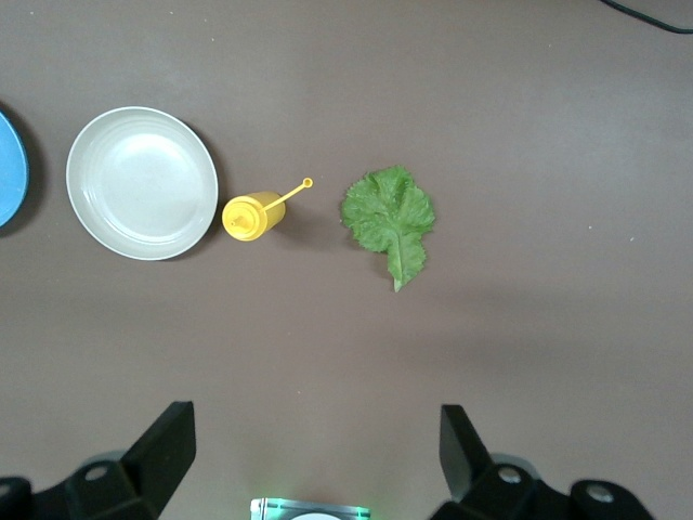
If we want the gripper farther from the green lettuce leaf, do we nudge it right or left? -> Left
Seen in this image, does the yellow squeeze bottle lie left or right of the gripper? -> Left
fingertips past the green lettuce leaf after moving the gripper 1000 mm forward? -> Yes
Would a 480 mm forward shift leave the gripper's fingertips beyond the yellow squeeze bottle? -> Yes
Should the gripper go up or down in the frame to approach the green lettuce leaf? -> Up
